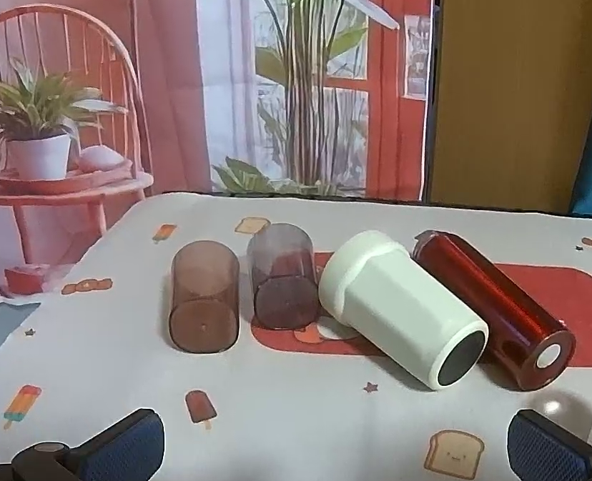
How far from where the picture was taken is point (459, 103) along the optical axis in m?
0.84

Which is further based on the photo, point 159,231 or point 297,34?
point 297,34

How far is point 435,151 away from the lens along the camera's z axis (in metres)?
0.92

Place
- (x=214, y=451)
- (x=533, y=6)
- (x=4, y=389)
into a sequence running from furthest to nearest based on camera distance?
(x=533, y=6)
(x=4, y=389)
(x=214, y=451)

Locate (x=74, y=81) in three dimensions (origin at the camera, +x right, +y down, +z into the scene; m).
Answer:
(-0.394, -0.288, 0.865)

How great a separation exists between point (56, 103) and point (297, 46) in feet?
1.45

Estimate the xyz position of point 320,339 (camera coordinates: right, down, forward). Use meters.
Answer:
(0.022, 0.091, 0.489)

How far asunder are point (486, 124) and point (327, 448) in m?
0.63

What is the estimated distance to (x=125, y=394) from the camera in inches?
16.79

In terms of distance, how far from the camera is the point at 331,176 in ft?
3.15

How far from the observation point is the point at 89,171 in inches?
37.35

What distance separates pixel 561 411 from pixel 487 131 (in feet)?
1.78

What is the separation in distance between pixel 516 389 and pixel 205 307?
277 mm

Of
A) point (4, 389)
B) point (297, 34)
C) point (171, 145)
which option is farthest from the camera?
point (171, 145)

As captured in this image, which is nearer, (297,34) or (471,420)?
(471,420)

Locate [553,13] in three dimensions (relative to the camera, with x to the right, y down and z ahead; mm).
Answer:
(360, -334, 653)

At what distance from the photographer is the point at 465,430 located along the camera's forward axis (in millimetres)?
380

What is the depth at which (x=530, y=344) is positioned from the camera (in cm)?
39.3

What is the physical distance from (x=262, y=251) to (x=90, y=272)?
0.756ft

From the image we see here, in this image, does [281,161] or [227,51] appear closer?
[227,51]

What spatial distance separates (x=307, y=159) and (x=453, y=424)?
0.64m

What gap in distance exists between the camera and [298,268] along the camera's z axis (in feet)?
1.61

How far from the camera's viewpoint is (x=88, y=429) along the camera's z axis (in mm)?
390
